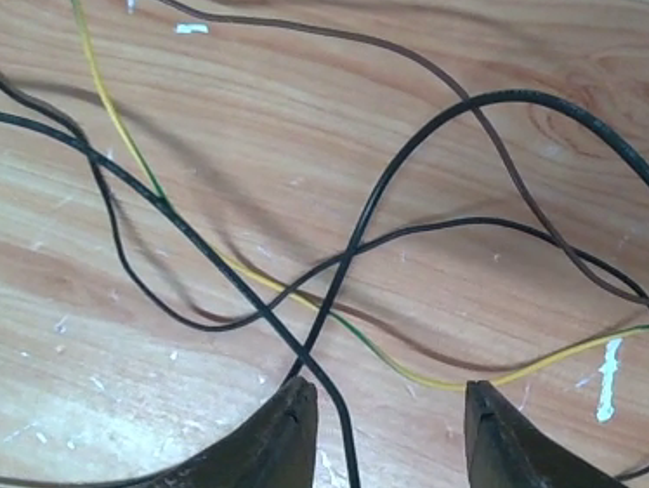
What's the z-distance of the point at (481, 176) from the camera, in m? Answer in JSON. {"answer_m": 0.188}
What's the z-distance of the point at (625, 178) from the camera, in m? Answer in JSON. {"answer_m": 0.179}
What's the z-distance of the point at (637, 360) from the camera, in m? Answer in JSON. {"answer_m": 0.183}
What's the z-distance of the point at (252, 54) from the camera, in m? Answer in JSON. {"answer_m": 0.200}
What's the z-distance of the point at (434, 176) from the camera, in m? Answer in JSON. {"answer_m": 0.191}
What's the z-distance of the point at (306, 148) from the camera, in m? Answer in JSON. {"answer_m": 0.199}
